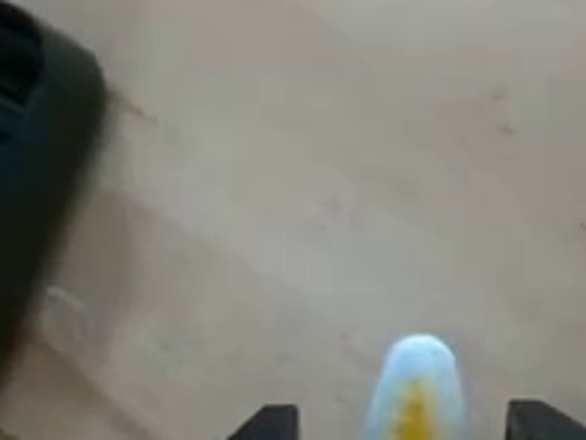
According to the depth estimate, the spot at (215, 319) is 0.135 m from the camera.
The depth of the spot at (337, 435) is 0.123 m.
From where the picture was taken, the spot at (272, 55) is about 0.137 m away.
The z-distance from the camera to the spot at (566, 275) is 0.112 m.
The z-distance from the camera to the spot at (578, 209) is 0.113 m.
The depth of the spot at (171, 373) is 0.137 m.
